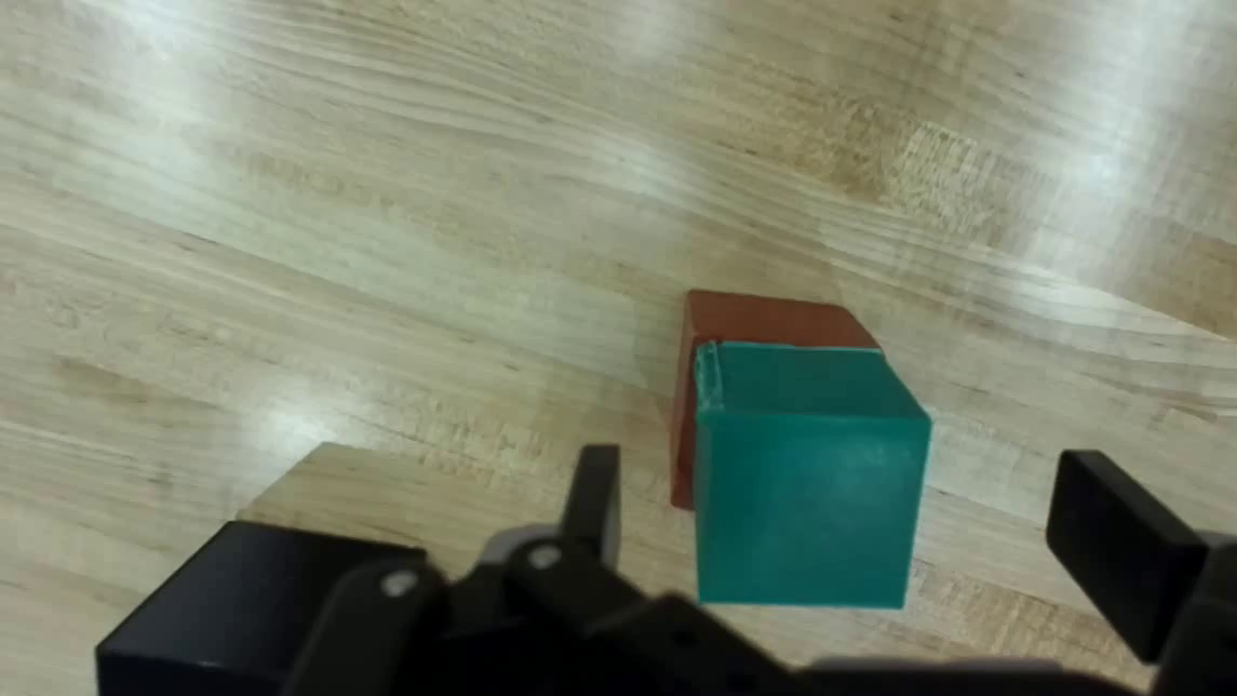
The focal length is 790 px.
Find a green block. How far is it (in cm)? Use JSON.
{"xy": [810, 509], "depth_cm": 15.7}
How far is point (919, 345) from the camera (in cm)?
24.8
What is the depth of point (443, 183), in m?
0.232
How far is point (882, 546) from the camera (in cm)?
15.9
